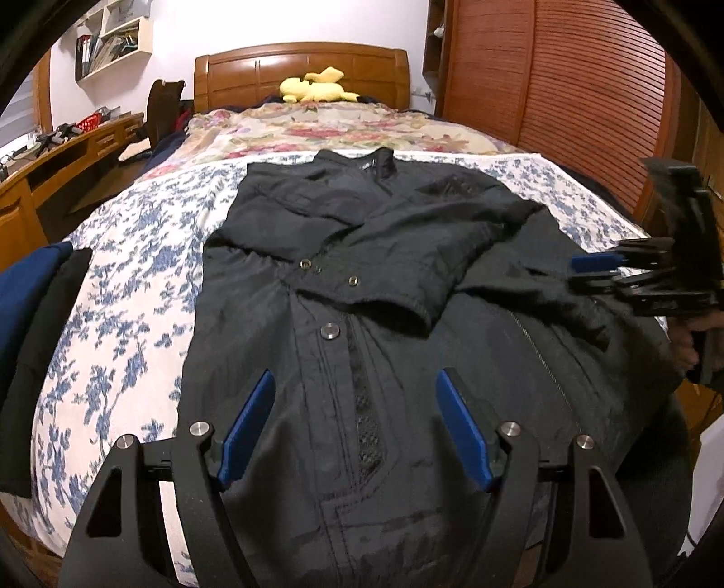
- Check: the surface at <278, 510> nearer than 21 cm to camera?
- Yes
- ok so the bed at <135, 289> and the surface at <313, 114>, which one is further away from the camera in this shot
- The surface at <313, 114>
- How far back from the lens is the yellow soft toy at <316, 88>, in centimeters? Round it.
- 127 cm
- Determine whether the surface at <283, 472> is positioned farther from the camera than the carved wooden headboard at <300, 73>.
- No
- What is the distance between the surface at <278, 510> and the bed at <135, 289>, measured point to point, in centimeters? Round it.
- 28 cm
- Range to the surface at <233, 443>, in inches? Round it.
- 3 in
